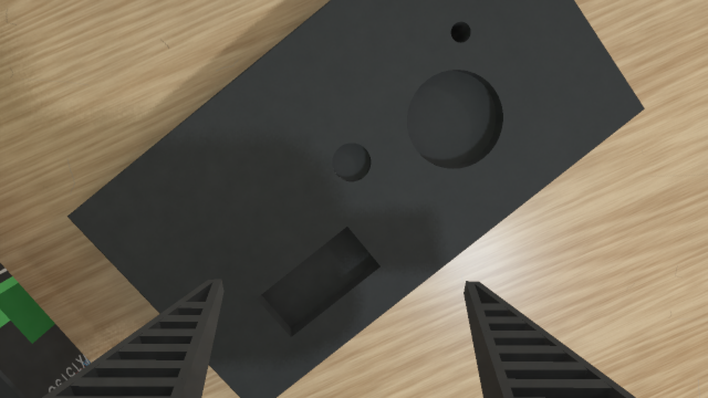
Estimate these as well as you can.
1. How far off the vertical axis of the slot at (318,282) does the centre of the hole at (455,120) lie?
70 mm
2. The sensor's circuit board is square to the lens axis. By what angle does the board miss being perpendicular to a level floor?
79°
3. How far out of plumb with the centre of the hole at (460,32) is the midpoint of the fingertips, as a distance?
82 mm
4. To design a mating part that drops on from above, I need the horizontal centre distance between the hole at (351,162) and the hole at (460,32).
54 mm
